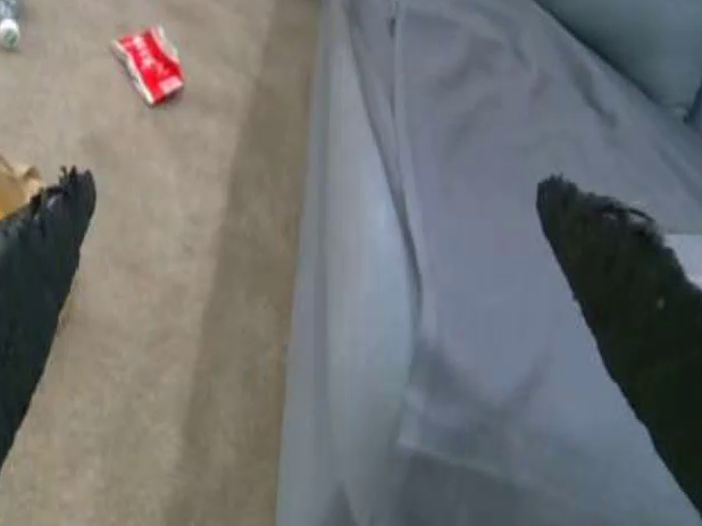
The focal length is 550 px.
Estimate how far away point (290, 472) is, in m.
0.525
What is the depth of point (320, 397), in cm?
45.0
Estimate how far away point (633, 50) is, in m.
1.033
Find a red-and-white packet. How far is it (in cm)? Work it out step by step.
Location: (148, 53)
Endpoints: (131, 76), (175, 49)
Size in pixels = sqrt((175 - 131)^2 + (76 - 49)^2) = 52 px
Real size ≈ 8.9 cm
Distance = focal length * real size / size in pixels = 550 * 8.9 / 52 = 94.1 cm
